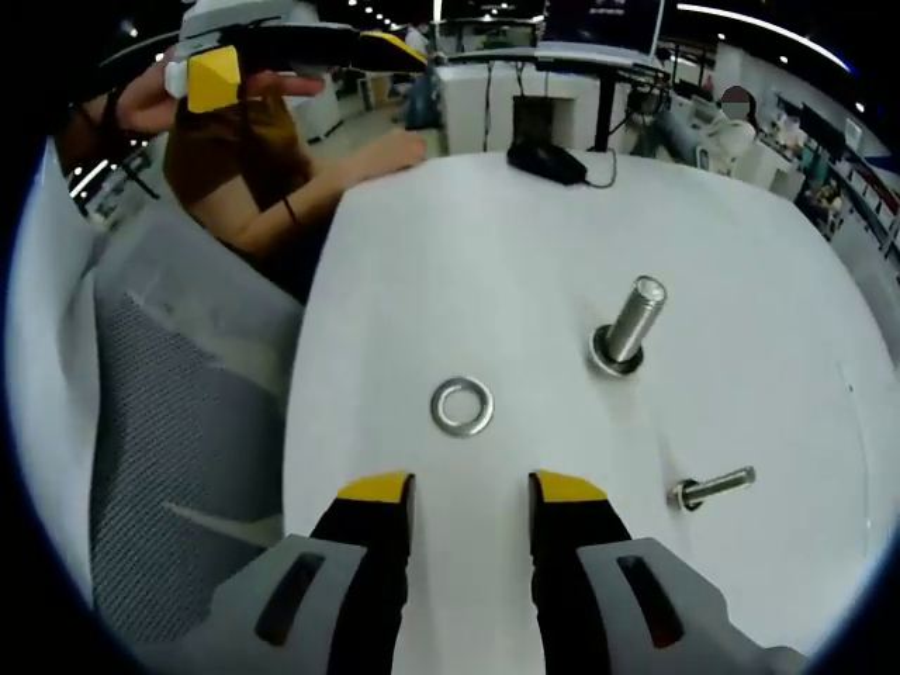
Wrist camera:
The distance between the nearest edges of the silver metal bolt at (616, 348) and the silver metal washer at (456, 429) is 6.2 cm.
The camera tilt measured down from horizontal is 54 degrees.
